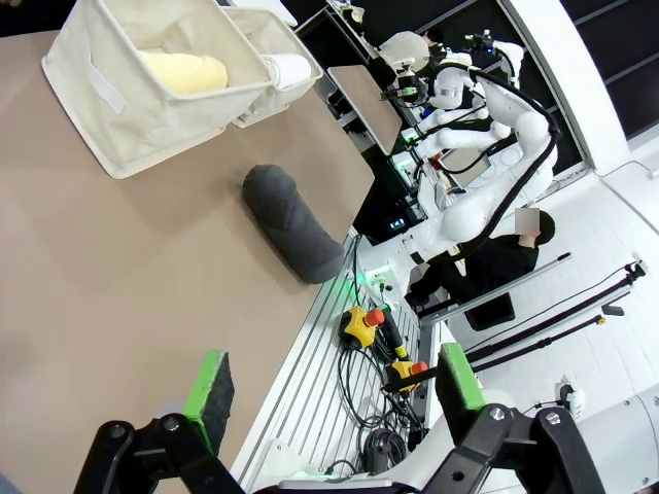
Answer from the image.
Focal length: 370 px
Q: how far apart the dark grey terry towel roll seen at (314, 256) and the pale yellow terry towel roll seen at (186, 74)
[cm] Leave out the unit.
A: 33.4
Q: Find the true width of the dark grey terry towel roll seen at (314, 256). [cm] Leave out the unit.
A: 7.5
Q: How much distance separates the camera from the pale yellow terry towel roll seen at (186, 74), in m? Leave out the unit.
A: 0.465
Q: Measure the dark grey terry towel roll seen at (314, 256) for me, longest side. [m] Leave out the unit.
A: 0.208
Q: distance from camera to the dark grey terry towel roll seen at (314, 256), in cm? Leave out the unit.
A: 57.0
